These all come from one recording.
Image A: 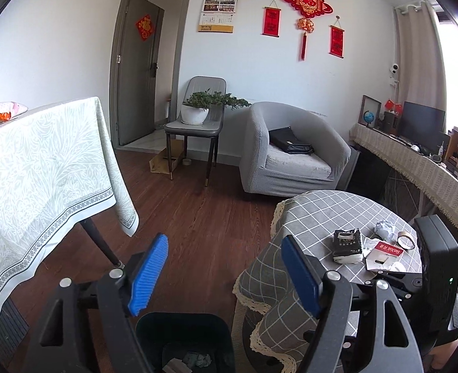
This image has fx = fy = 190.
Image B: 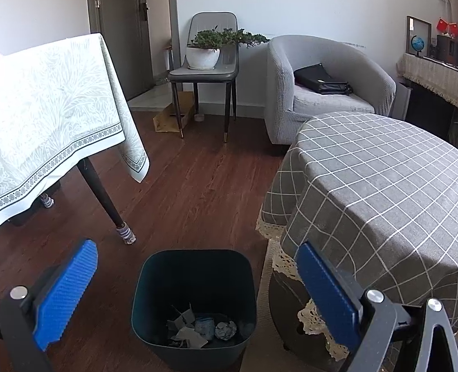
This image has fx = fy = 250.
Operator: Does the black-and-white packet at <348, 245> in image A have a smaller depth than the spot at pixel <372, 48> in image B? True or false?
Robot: True.
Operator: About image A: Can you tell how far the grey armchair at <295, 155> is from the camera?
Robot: 4.1 feet.
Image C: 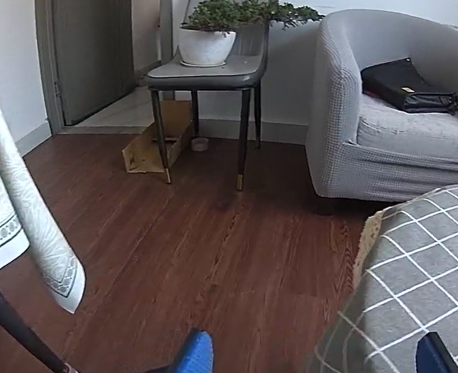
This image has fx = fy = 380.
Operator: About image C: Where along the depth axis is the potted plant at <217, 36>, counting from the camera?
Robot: 4.3 feet.
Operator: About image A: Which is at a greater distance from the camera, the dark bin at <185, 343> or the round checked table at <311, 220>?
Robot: The dark bin.
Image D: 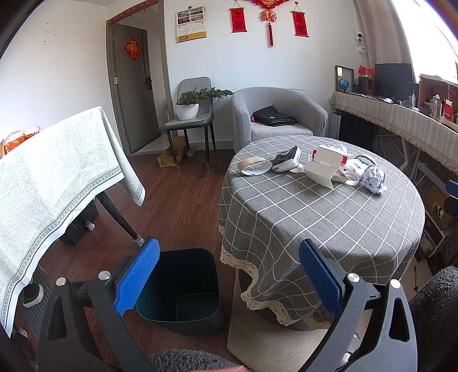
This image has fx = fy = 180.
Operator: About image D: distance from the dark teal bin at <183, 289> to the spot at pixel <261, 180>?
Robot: 1.8 feet.
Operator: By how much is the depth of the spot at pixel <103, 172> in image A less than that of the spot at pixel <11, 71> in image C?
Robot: 4.5 feet.
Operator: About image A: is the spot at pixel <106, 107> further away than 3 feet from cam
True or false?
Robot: True.
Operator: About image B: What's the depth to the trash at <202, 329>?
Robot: 2.0 feet.
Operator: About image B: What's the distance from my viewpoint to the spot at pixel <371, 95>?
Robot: 3.9 feet.
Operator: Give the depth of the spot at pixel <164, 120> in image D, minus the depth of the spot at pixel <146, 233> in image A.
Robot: 5.9 feet.
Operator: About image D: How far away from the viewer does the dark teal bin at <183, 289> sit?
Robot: 2.0 feet.
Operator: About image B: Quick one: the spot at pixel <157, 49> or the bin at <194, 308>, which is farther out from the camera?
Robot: The spot at pixel <157, 49>.
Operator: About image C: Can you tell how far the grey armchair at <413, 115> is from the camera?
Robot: 3.6 feet.
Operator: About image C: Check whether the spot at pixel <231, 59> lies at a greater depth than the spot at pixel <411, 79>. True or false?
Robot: True.
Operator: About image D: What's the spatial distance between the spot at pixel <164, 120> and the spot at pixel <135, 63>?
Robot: 3.8 feet.
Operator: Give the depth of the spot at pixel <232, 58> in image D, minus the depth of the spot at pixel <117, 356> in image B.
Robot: 2.8 feet.
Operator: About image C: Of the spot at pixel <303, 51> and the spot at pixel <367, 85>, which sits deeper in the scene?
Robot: The spot at pixel <303, 51>.
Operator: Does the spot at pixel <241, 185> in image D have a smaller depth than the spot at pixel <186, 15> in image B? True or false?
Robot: True.
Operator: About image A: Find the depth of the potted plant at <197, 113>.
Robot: 4.4 feet.
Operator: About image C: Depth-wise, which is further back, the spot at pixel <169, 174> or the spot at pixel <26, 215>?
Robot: The spot at pixel <169, 174>.
